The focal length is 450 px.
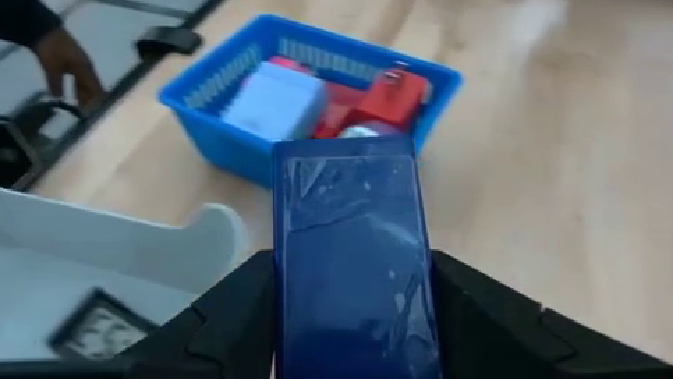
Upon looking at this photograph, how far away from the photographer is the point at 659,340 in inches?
8.93

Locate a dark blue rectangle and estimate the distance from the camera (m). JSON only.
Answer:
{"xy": [356, 273], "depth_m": 0.092}

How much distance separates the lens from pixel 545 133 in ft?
1.060

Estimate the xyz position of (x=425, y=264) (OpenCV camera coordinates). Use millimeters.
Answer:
(18, 15, 94)

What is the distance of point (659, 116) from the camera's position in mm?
335

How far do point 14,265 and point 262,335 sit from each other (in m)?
0.238

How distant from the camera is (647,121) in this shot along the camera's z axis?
331 mm

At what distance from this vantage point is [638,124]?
0.330 m

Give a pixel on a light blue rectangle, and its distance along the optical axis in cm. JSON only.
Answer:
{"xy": [275, 103], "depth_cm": 25.8}

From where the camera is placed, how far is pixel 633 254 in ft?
0.850

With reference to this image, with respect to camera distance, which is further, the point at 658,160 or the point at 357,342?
the point at 658,160

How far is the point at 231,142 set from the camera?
0.828ft

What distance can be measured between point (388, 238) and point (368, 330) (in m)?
0.019

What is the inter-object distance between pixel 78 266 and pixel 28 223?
0.035 m

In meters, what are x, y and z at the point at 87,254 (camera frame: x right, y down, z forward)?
(-0.135, 0.035, 0.233)

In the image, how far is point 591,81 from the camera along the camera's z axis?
362mm

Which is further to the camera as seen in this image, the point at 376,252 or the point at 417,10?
the point at 417,10

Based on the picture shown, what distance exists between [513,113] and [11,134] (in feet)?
1.105

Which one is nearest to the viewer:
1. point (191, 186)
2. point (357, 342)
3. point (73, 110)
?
point (357, 342)
